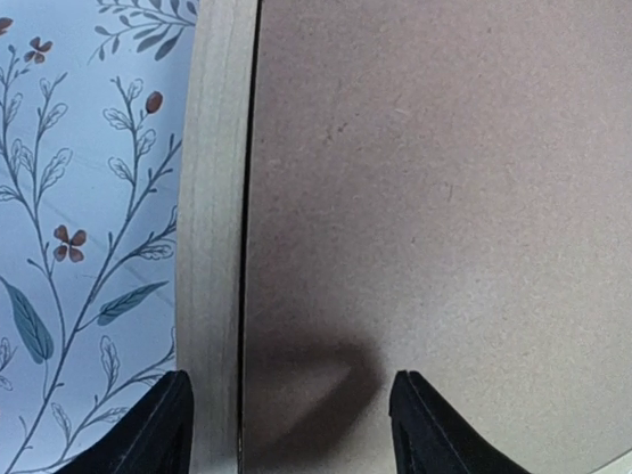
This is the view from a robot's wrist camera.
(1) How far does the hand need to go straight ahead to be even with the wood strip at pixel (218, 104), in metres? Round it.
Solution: 0.05 metres ahead.
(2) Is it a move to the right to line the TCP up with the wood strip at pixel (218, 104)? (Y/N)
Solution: N.
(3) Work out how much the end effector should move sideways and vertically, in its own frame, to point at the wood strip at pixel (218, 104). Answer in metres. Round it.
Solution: Move 0.02 metres left and 0.06 metres up.
